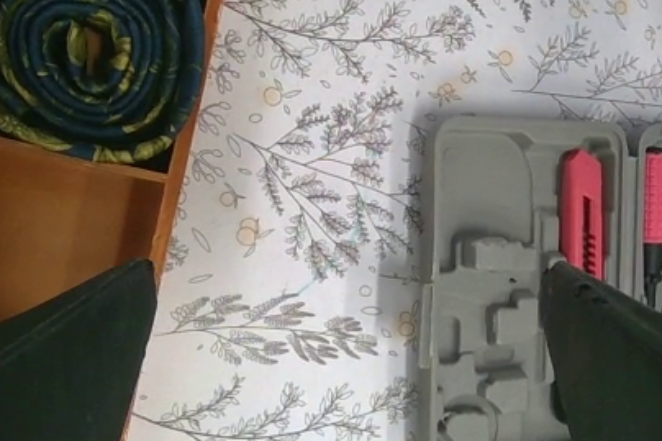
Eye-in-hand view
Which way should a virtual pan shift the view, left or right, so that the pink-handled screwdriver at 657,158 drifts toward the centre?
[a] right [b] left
a
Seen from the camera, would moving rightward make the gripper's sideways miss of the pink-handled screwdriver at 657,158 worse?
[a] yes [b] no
b
